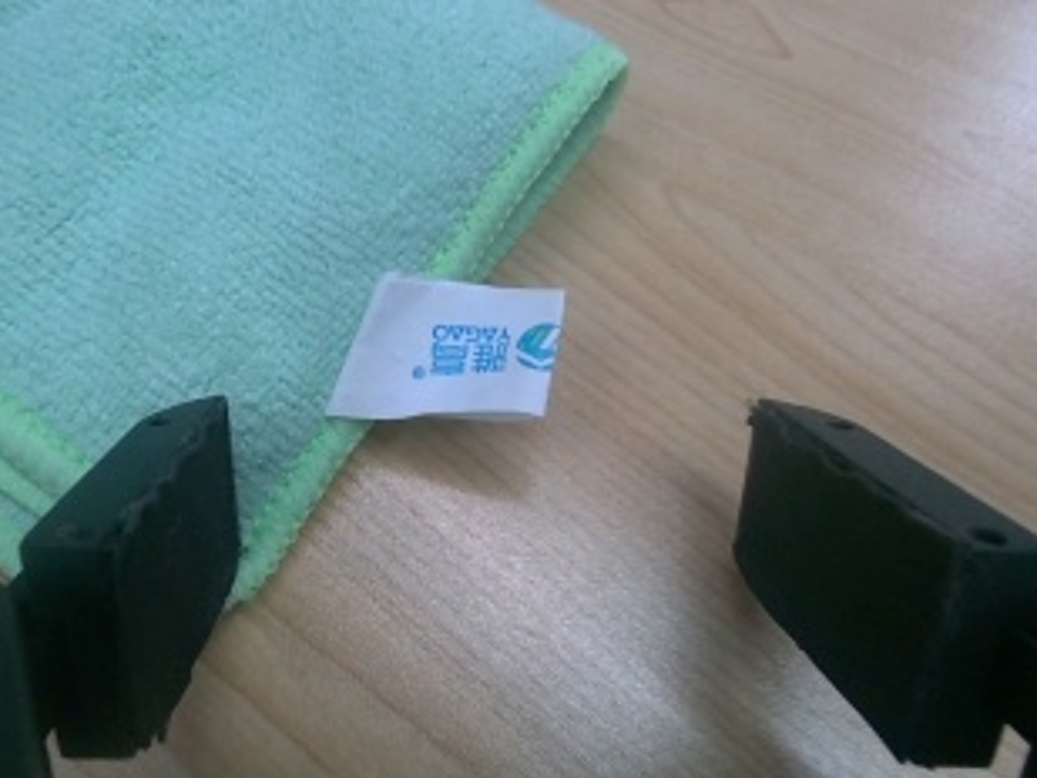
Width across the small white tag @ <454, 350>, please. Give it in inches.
0.7in.

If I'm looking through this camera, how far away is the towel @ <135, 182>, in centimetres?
11.1cm.

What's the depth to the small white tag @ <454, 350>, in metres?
0.095m.

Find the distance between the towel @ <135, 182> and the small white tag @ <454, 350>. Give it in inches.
2.2in.

